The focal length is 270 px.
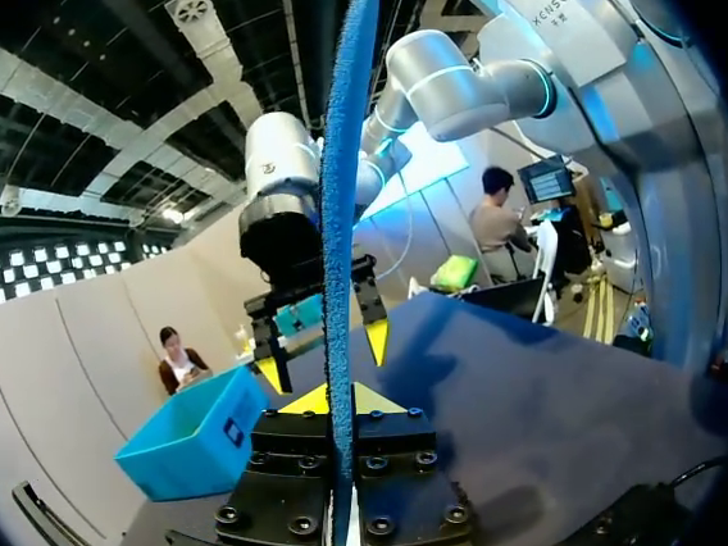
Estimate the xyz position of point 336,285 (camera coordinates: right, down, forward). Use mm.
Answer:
(-7, 3, 65)

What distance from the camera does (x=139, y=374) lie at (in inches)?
59.62

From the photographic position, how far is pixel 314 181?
288 mm

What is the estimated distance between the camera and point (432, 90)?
310 millimetres

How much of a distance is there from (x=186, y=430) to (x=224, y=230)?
2.102 m

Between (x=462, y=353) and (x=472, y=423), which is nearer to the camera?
(x=472, y=423)

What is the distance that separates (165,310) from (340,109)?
105.73 inches

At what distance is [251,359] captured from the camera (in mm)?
1703

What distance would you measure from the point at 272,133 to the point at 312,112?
5805mm

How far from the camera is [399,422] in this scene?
0.079 m

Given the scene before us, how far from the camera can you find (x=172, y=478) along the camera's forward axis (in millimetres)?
310

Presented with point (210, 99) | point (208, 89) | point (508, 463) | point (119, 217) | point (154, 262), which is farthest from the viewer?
point (119, 217)

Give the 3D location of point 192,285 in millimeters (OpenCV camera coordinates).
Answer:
(-1694, 112, 2312)

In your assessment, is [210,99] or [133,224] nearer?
[210,99]

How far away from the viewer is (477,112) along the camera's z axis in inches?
12.23

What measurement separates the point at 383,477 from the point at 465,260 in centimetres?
197.7

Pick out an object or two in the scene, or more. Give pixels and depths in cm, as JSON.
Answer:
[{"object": "insole", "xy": [347, 212], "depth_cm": 6.2}]

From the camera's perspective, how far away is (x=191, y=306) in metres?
2.232
